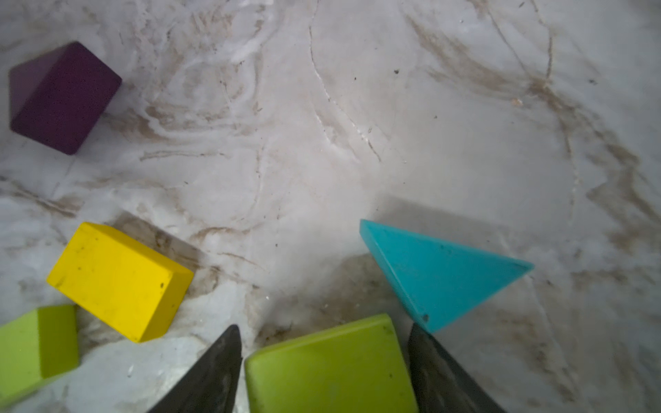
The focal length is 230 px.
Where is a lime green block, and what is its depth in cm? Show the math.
Pixel: (329, 368)
Edges: (245, 363), (406, 363)
Span in the image = 406 - 245 = 161 px
Actual span ≈ 5.8 cm
Depth = focal length × actual span / span in the image = 230 × 5.8 / 161 = 8.3 cm
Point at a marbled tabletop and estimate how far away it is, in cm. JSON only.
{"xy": [358, 125], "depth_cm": 12.8}
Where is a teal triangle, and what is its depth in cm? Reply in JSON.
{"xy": [437, 271], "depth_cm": 7.7}
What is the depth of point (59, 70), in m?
0.128
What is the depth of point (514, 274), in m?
0.074
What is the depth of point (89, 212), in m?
0.134
